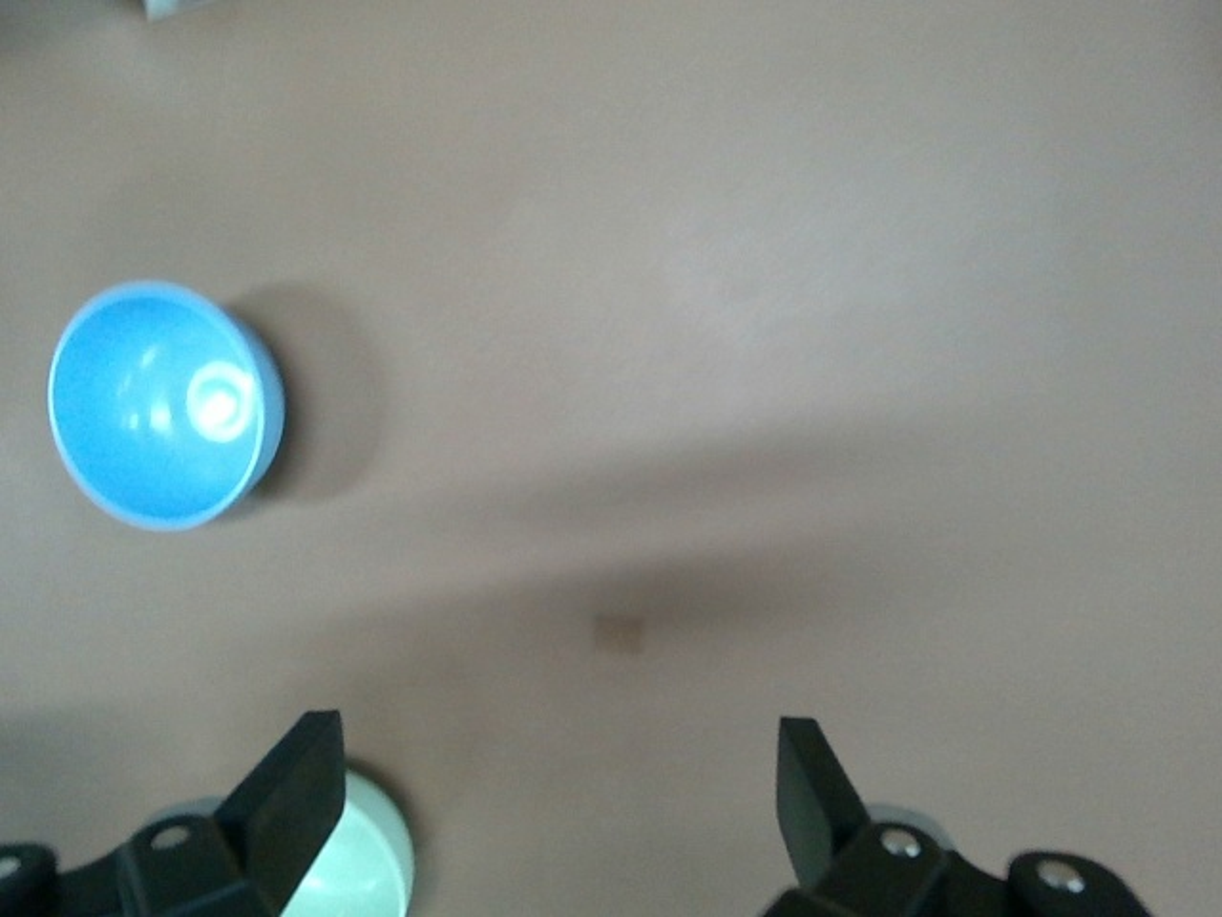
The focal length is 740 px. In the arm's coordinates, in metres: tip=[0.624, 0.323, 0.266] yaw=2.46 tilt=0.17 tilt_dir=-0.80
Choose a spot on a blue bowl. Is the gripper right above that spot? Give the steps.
Blue bowl: pixel (163, 386)
Where the gripper would land: (670, 518)
Offset right in the picture ≈ -0.300 m
Offset up in the picture ≈ 0.081 m
Picture right, in the arm's axes = (cos(yaw), sin(yaw)) = (cos(2.46), sin(2.46)) = (-0.777, 0.630)
Picture up, in the arm's axes = (-sin(yaw), cos(yaw)) = (-0.630, -0.777)
Move = offset right · picture right + offset up · picture up = -0.300 · (-0.777, 0.630) + 0.081 · (-0.630, -0.777) = (0.182, -0.252) m
Goal = tip + move = (0.624, 0.323) + (0.182, -0.252) = (0.806, 0.071) m
Distance to move = √(0.182² + (-0.252)²) = 0.311 m
Lined up (within 0.02 m)? 0.311 ≥ 0.02, so no
